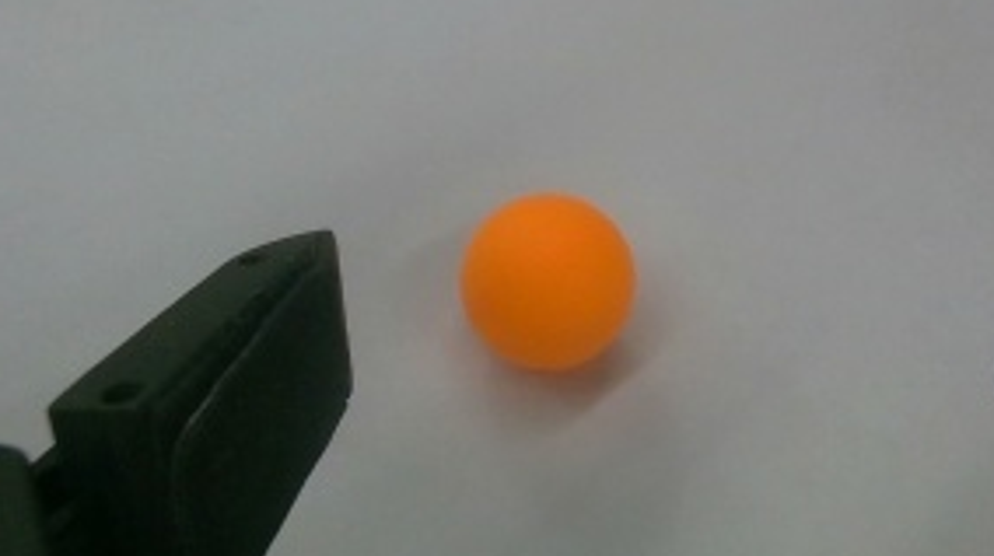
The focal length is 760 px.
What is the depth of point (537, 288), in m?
0.16
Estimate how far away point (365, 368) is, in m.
0.18
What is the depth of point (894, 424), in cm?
18.8
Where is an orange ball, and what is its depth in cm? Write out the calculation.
Position in the image: (551, 264)
Edges: (549, 194), (549, 368)
Span in the image = 368 - 194 = 174 px
Real span: about 3.9 cm
Depth = focal length * real span / span in the image = 760 * 3.9 / 174 = 17.0 cm
